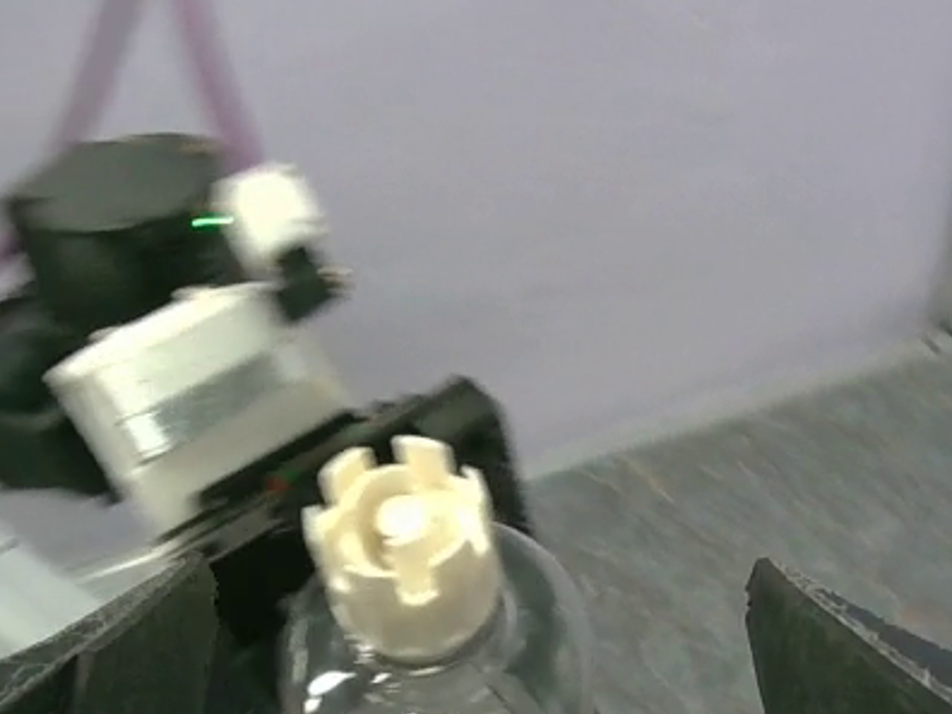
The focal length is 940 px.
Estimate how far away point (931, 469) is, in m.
0.821
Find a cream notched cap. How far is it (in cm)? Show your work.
Pixel: (397, 537)
Opposite edges: (385, 465), (429, 660)
Size in the image = √((429 - 385)² + (660 - 465)²) = 200 px
Physical size ≈ 3.6 cm
Depth = focal length × physical size / size in the image = 940 × 3.6 / 200 = 16.9 cm
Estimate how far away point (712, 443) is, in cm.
87.7
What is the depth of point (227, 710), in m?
0.234
